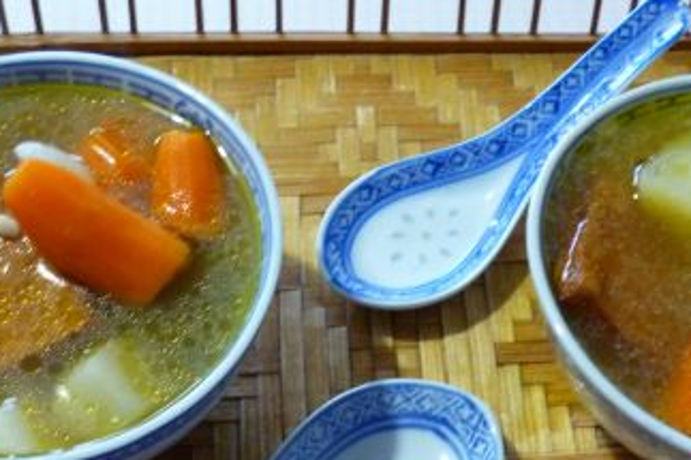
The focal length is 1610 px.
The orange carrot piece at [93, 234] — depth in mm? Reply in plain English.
364 mm.
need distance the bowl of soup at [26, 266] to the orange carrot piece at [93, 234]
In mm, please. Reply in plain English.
Looks like 19 mm.
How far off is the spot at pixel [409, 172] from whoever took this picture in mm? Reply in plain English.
413 mm from the camera.
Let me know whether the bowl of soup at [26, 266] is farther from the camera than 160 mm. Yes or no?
yes
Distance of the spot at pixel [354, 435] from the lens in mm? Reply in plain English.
That's 378 mm.
